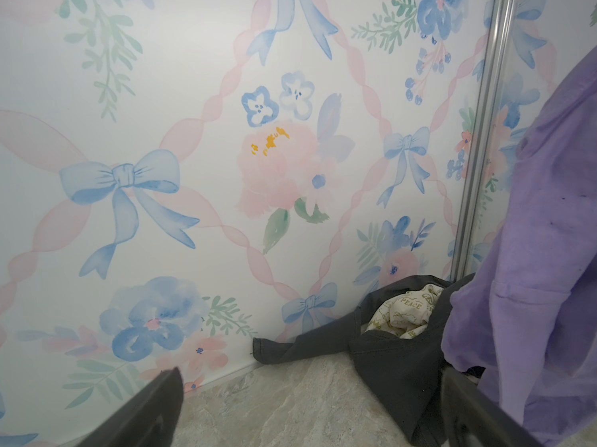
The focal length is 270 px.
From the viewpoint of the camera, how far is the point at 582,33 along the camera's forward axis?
0.512 m

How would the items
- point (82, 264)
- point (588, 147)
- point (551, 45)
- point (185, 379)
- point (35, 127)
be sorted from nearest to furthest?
point (588, 147)
point (35, 127)
point (82, 264)
point (185, 379)
point (551, 45)

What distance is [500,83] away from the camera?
0.648 metres

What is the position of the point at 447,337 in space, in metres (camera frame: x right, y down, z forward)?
(0.167, 0.120, 0.288)

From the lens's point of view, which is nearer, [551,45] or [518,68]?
[551,45]

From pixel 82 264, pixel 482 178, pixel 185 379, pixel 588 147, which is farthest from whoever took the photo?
pixel 482 178

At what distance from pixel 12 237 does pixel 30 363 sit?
0.585 ft

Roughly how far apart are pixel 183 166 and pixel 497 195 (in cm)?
75.9

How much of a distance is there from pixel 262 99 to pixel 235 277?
0.300m

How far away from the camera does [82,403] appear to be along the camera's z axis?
438 millimetres

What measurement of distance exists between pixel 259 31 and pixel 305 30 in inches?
3.25

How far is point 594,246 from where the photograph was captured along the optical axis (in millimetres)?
205

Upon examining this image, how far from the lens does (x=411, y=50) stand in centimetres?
55.7

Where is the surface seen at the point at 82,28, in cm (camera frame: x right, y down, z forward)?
(-26.3, -22.3, 34.4)

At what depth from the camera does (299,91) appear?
47.9 centimetres

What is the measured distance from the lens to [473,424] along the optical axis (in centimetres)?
7.1

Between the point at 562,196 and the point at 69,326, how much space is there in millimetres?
615

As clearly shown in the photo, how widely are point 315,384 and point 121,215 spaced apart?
42.0 centimetres

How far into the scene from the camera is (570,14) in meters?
0.524

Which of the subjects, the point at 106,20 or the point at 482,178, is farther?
the point at 482,178

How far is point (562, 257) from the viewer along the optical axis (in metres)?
0.212

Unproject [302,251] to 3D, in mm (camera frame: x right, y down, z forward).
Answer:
(9, 56, 560)

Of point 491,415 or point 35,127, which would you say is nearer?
point 491,415
